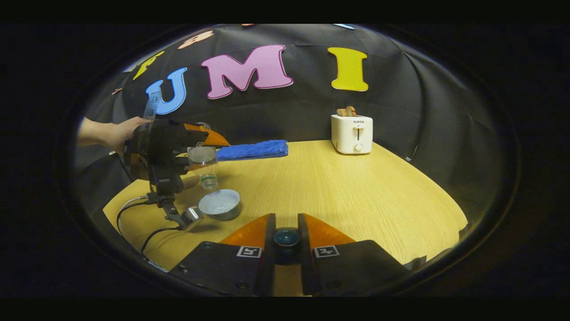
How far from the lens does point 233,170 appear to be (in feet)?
1.376

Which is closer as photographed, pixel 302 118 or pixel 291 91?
pixel 291 91

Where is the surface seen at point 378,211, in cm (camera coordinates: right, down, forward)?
(17.3, 8.4, 19.2)

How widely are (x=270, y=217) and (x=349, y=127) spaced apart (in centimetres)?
39.7

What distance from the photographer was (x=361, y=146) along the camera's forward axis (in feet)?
1.316

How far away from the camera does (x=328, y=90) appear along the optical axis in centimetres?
43.2

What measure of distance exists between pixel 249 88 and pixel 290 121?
250 mm

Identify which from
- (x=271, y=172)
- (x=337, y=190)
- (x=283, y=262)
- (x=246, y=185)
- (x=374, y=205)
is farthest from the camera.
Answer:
(x=271, y=172)

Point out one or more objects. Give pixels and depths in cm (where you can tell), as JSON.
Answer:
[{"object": "cable", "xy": [118, 216]}, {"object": "blue towel", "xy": [252, 150], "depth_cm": 52.3}, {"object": "bottle", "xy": [205, 167]}, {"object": "teacup lid", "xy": [286, 237], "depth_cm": 10.4}, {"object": "white toaster", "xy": [352, 133], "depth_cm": 38.9}]

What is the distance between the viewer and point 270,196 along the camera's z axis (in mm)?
281

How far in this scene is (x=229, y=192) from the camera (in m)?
0.256

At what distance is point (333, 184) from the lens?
0.967 ft

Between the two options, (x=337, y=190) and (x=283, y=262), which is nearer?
(x=283, y=262)

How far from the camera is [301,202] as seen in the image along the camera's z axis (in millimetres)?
255

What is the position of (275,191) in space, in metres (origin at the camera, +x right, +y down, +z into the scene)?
(-0.022, 0.050, 0.298)

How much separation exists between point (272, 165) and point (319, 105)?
0.351 meters

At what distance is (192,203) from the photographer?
266 mm

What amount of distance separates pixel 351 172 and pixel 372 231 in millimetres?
208
